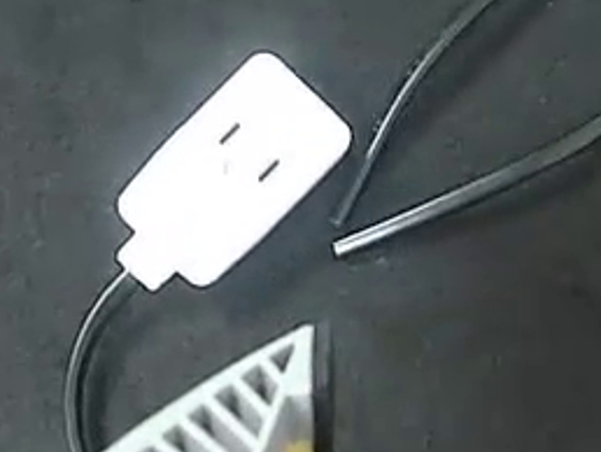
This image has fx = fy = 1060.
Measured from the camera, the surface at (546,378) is 9.4 in away.
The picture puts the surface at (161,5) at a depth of 10.6 in.
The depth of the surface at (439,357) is 9.5 in.
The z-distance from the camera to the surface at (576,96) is 10.1 in.
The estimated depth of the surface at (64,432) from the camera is 9.4 in.
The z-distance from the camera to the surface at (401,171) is 10.0 in.
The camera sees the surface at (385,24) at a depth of 10.4 in.
